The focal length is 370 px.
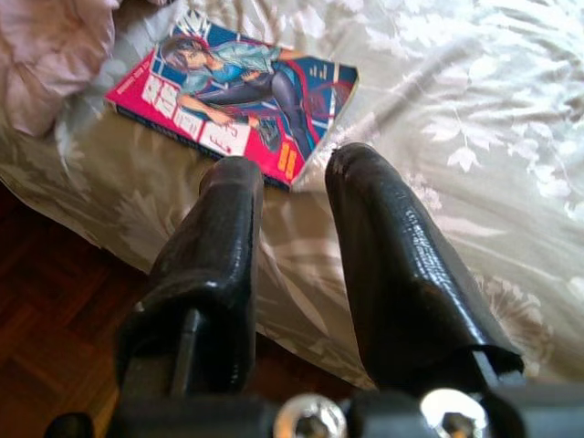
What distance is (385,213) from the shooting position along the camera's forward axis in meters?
0.070

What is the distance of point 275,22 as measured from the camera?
0.420 metres

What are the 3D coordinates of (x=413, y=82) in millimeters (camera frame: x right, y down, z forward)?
(131, -137, 379)

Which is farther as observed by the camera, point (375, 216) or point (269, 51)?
point (269, 51)

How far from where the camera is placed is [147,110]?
337 mm

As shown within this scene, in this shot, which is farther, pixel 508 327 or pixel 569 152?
pixel 569 152

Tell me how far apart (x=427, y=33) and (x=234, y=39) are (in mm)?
223

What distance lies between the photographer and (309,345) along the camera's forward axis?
1.372ft

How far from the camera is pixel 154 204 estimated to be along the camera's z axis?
1.115ft

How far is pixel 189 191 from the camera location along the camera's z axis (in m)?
0.327

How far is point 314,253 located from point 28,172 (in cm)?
35.5

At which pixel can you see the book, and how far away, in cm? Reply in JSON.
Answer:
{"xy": [232, 91], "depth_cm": 35.1}

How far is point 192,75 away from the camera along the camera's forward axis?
36.0 cm

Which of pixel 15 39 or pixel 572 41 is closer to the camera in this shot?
pixel 15 39

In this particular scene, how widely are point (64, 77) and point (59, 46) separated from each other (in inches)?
1.39

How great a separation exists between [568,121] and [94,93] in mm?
469

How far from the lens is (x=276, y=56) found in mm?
374

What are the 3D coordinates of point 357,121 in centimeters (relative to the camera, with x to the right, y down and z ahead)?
(6.6, -8.8, 34.8)
